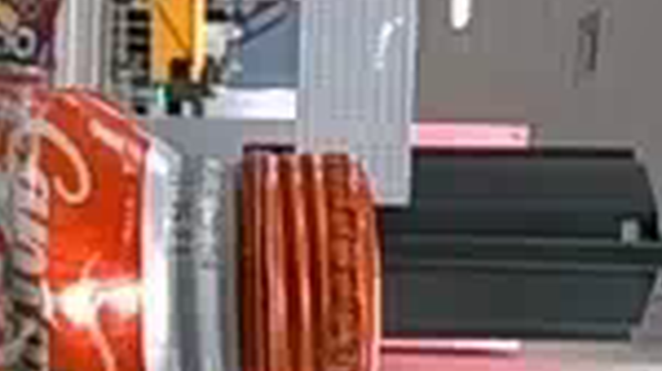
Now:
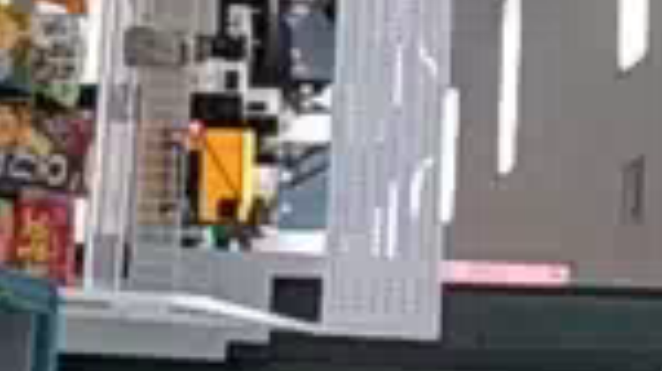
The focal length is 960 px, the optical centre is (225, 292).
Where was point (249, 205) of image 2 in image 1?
[201, 65]
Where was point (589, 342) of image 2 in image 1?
[552, 202]
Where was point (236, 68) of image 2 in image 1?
out of view
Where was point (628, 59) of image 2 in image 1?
out of view
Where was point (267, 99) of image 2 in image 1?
out of view
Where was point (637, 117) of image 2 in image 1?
out of view
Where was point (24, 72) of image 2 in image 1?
out of view
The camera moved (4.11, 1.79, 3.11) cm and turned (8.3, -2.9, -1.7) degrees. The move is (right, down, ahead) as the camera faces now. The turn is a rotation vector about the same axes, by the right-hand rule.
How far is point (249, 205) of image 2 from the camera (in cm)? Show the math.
Match in image 1: (201, 65)
Lens distortion: small
With the camera's turn undone = (201, 65) rotated by (-8.3, 2.9, 1.7) degrees = (254, 208)
Parallax in x = 254 - 249 = 5 px, too small to triangulate
Estimated depth ~ 732.1 cm
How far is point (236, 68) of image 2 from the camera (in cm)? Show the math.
Match in image 1: out of view, so can't triangulate
Estimated depth ~ 742.5 cm
